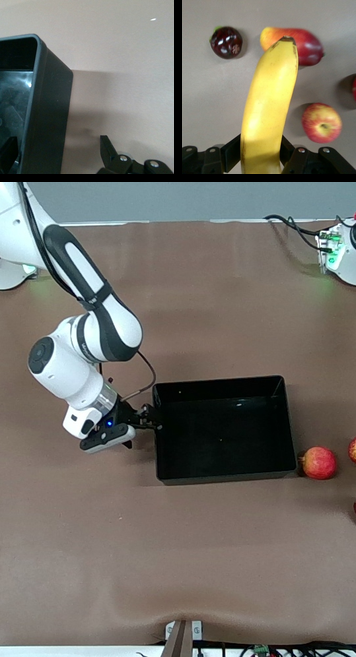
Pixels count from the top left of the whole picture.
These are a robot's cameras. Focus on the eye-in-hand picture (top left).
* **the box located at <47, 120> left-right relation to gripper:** left
